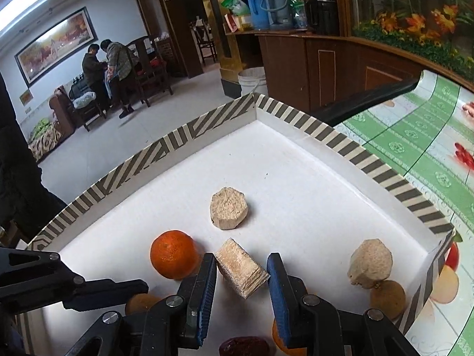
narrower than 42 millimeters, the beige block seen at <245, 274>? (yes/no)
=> yes
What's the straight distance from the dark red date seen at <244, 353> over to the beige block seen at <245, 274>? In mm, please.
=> 44 millimeters
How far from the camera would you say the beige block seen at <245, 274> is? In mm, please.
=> 105 millimeters
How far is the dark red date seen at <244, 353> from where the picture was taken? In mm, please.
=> 94 millimeters
